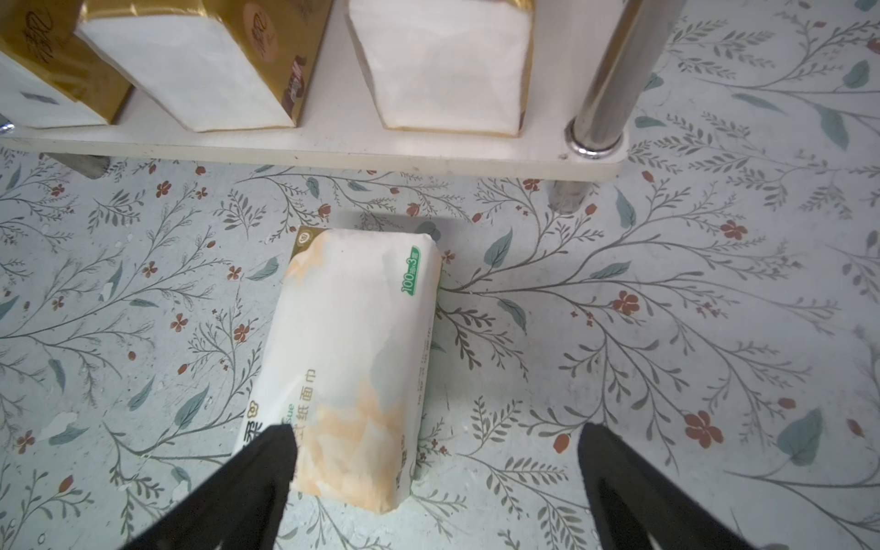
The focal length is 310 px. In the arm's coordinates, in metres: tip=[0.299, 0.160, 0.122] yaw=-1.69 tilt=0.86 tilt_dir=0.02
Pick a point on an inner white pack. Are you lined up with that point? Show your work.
Inner white pack: at (340, 381)
Spot straight below the gripper: (465, 424)
Error right in the picture ≈ -0.059 m
Error up in the picture ≈ 0.021 m
Picture right, in the arm's axes = (cos(yaw), sin(yaw)) = (cos(-1.69), sin(-1.69)) = (-0.119, -0.993)
Picture up, in the arm's axes = (-sin(yaw), cos(yaw)) = (0.993, -0.119)
Move = error right × picture right + error up × picture up = -0.059 × (-0.119, -0.993) + 0.021 × (0.993, -0.119) = (0.028, 0.056) m
Goal = tip + move = (0.299, 0.160) + (0.028, 0.056) = (0.327, 0.216) m
Distance to move = √(0.028² + 0.056²) = 0.063 m
Lined up (within 0.02 m)? 0.063 ≥ 0.02, so no
